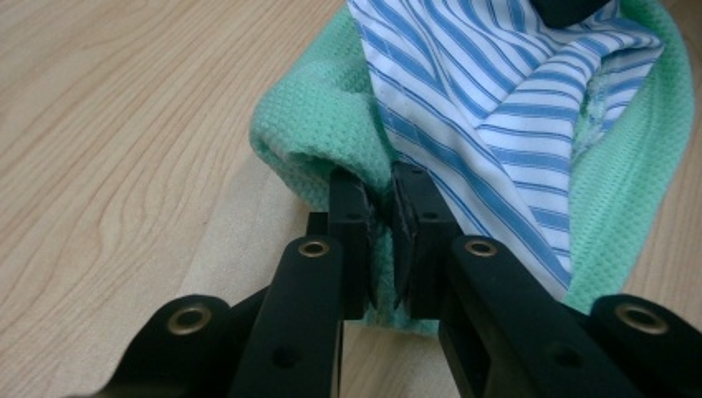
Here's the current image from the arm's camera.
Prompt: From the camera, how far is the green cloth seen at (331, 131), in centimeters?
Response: approx. 9.4 centimeters

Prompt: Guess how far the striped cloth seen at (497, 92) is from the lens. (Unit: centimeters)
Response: approx. 13.6 centimeters

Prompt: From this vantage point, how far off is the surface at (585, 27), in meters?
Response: approx. 0.157 meters

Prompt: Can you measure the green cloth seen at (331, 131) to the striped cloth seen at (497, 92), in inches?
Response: approx. 3.0 inches

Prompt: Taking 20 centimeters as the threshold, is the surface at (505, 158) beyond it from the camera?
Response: nope

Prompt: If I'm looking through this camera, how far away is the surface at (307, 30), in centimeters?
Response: approx. 17.2 centimeters

